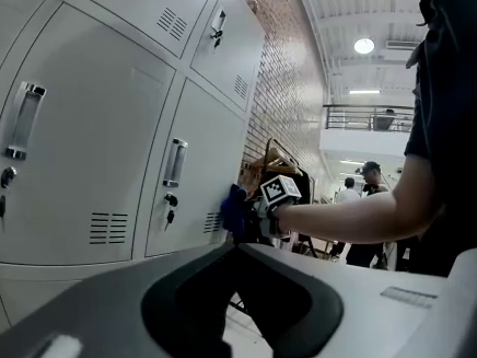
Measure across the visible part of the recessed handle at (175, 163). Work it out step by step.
Actual span ≈ 10.6 cm
Opposite edges: (170, 186), (181, 140)
Span in pixels = √((181 - 170)² + (186 - 140)²) = 47 px
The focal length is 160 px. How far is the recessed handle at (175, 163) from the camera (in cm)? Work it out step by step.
Depth = focal length · actual span / span in pixels = 160 · 10.6 / 47 = 36.1 cm
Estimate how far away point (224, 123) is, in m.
0.482
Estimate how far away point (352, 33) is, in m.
3.092
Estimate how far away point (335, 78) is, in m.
4.450
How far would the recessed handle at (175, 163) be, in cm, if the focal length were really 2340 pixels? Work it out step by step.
Depth = focal length · actual span / span in pixels = 2340 · 10.6 / 47 = 527.7 cm
